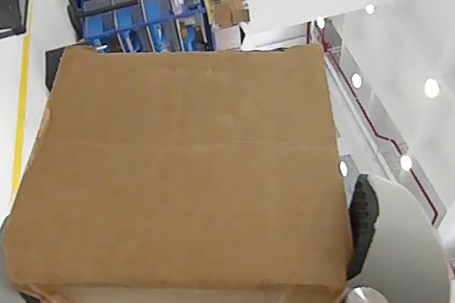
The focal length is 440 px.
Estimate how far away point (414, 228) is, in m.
0.10
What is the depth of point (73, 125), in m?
0.12
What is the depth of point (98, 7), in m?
4.70
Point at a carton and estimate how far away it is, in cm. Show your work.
Pixel: (175, 174)
Edges: (14, 204), (346, 204)
Apparent size = 346 - 14 = 332 px
Physical size ≈ 8.0 cm
Distance from the camera = focal length * physical size / apparent size = 440 * 8.0 / 332 = 10.6 cm
